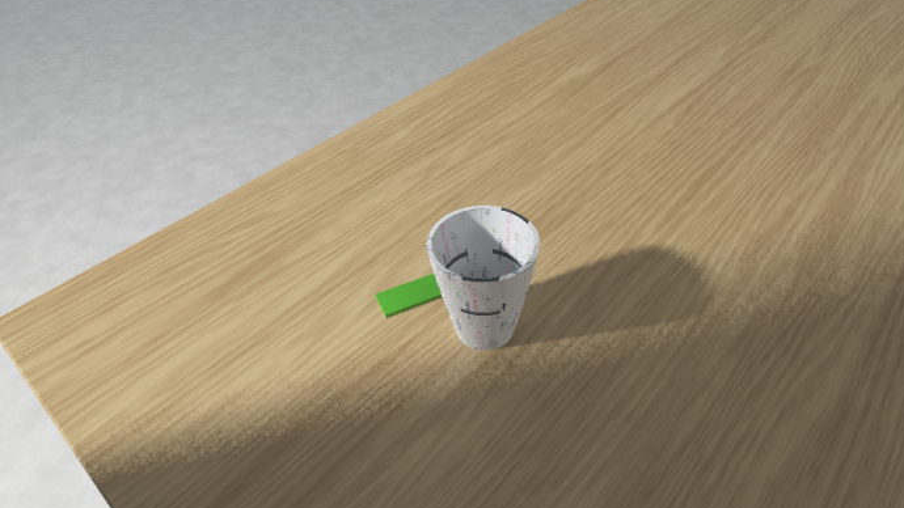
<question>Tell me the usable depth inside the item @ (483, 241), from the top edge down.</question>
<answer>~0.078 m</answer>
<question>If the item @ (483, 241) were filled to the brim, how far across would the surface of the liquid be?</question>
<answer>~0.062 m</answer>
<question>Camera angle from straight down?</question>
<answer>~46°</answer>
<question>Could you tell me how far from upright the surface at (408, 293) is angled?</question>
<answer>~90°</answer>
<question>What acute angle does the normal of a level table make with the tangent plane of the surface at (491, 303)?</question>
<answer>~9°</answer>
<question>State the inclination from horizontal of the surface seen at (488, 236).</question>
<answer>~81°</answer>
